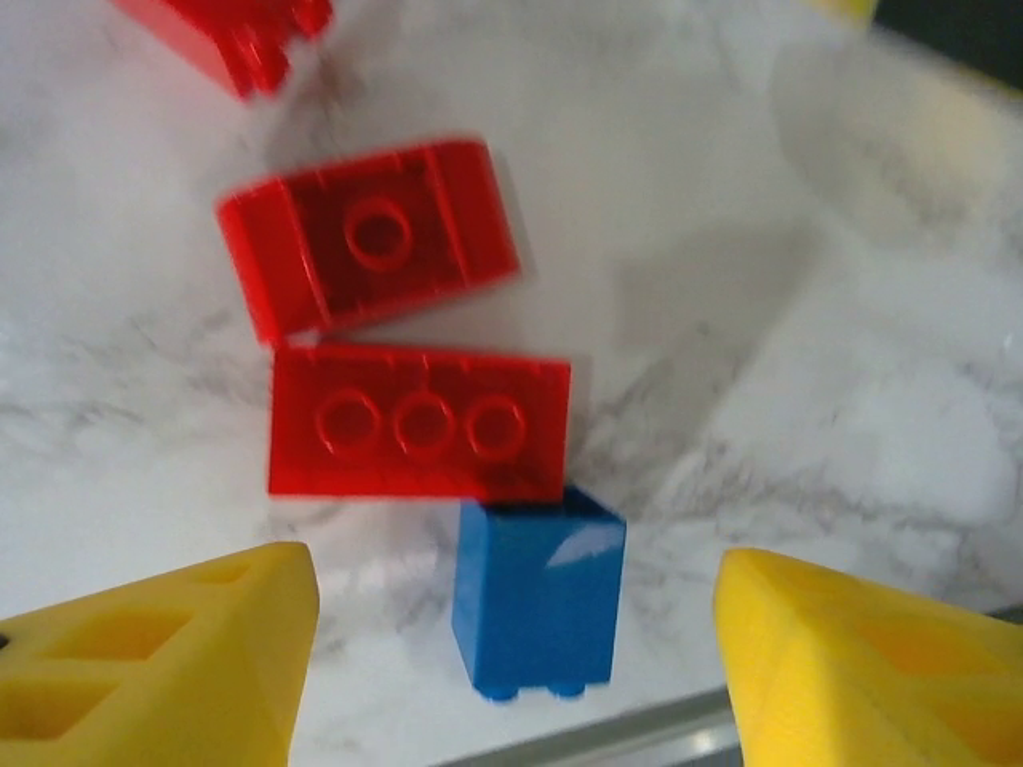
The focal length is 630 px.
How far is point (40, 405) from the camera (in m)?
0.135
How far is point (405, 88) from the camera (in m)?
0.149
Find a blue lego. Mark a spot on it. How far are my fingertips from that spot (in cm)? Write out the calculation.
Where the fingertips would meet: pixel (515, 575), depth ≈ 9.5 cm
Blue lego: pixel (536, 601), depth ≈ 13.3 cm
Forward = object depth - fingertip depth = 13.3 - 9.5 = 3.8 cm
Right of the fingertips ≈ 0.5 cm
Down from the fingertips ≈ 1.7 cm
Total distance = √(forward² + right² + down²) = √(3.8² + 0.5² + 1.7²) = 4.2 cm
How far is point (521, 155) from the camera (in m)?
0.157
